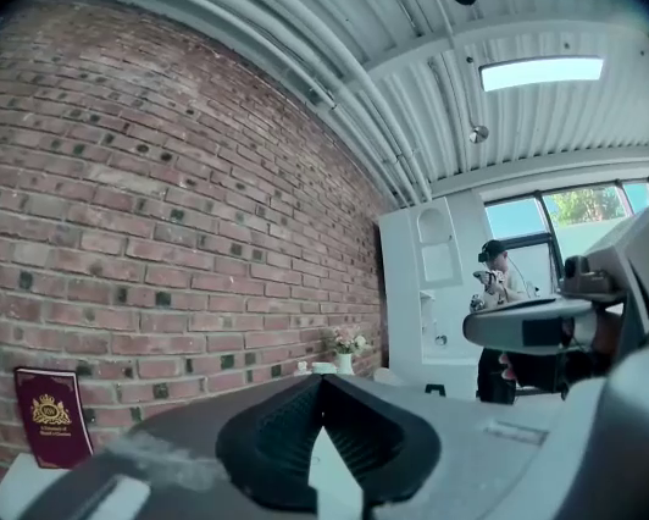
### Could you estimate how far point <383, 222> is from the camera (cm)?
145.5 centimeters

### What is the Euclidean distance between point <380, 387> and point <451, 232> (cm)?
133.2 centimeters

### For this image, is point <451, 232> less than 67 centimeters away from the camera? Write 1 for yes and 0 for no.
0

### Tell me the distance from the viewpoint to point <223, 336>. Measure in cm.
46.0 centimeters

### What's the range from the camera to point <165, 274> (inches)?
14.8 inches

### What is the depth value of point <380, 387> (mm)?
82 millimeters

